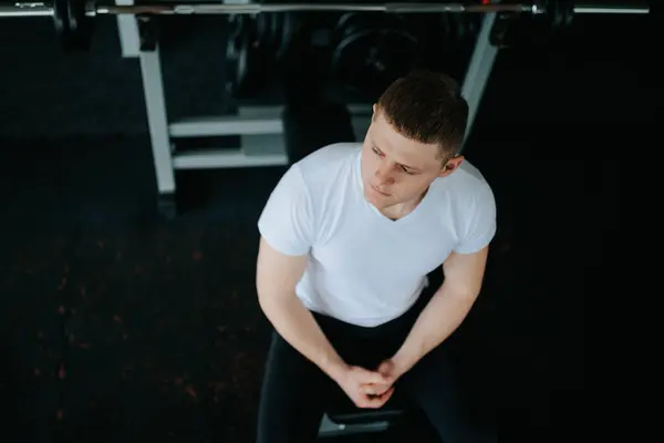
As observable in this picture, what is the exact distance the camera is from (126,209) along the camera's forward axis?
6.77 feet

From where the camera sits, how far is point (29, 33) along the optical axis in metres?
2.41

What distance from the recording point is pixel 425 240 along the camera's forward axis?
3.92 feet

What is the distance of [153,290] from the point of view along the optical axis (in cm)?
192

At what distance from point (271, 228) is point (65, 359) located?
91 cm

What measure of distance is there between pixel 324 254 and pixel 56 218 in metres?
1.11

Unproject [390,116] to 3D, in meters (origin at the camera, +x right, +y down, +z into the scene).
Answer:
(0.08, -0.14, 0.97)

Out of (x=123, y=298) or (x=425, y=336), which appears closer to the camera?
(x=425, y=336)

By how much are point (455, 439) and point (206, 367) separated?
2.46ft

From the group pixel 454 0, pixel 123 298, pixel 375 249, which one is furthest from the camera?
pixel 123 298

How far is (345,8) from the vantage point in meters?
1.50

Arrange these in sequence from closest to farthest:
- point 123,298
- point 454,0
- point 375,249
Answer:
point 375,249
point 454,0
point 123,298

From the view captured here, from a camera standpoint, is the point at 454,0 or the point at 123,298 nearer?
the point at 454,0

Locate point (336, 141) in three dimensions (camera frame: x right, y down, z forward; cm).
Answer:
(1, -17, 148)

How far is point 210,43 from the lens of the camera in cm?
251

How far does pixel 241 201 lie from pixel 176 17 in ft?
2.88

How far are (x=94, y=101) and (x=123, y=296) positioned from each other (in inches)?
29.0

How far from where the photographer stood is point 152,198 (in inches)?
82.4

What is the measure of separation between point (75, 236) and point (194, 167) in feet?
1.25

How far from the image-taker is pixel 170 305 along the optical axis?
6.23ft

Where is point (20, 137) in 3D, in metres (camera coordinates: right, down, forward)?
(-0.96, -0.26, 2.18)

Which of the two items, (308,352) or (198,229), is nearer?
(308,352)

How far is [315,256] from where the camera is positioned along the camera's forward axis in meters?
1.23
